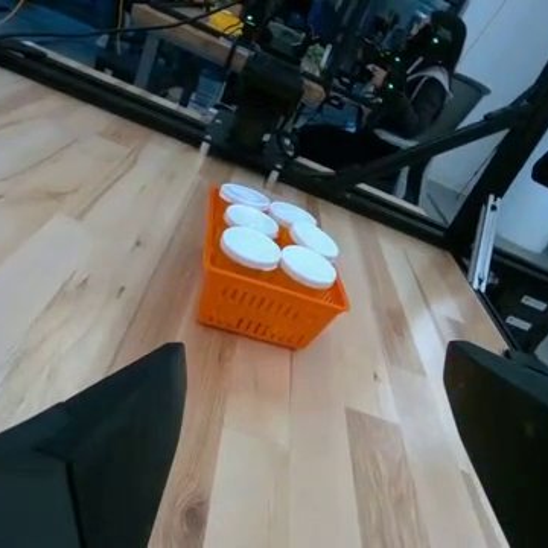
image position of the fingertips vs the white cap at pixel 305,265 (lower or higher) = lower
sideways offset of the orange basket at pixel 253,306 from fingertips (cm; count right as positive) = -2.8
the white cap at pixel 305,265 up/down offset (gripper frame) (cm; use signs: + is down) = 6.0
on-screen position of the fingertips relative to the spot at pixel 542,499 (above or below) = above
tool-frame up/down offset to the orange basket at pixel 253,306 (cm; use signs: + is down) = 8.5
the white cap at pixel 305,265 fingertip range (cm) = 26.0
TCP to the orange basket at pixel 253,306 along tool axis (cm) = 23.3
